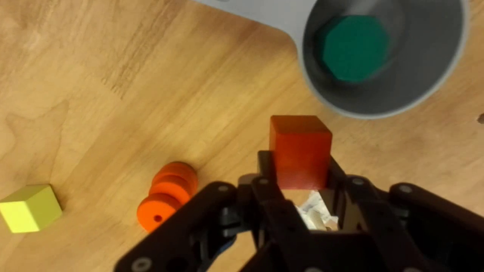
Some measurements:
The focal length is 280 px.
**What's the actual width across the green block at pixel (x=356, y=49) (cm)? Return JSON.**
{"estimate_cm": 3.9}

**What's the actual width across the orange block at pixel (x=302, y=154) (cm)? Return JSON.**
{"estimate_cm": 2.9}

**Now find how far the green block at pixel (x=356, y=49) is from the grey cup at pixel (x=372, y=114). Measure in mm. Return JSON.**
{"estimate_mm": 41}

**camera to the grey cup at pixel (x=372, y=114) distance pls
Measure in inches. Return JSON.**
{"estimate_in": 6.6}

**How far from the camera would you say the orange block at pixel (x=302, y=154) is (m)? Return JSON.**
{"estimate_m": 0.142}

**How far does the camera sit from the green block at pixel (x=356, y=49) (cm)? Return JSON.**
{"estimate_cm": 16.9}

